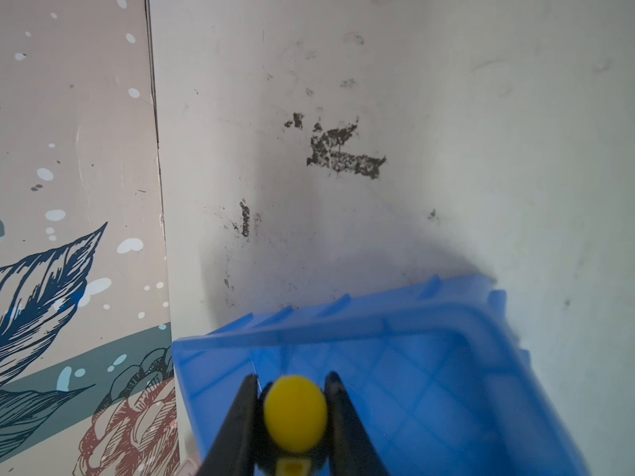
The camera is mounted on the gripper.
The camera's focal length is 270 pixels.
**Question:** Camera distance of the bin floor at <426, 371>? Report lengths in meters. Digits only.
**Answer:** 0.13

**Question:** Distance of point <86, 202> from the lens? Report lengths in meters. Digits only.
**Answer:** 0.26

**Question:** Does point <253, 33> appear closer to the camera than point <324, 444> in this picture?
**Answer:** no

**Question:** Please estimate how far the bin floor at <426, 371> lies from point <55, 105>. Report lengths in meters. Digits only.
**Answer:** 0.36

**Question:** Point <55, 105> is less than 0.12 meters from camera, true?
**Answer:** no

**Question:** Order point <231, 132> and point <120, 442> by distance to the camera: which is closest?
**Answer:** point <231, 132>

**Question:** How far does point <451, 315> lie from the point of view of this shot? Report lengths in meters. Digits only.
**Answer:** 0.07

**Question:** Estimate, in the real 3D scene, the distance from point <231, 132> to point <120, 442>. Report lengths in meters. Digits only.
**Answer:** 0.43

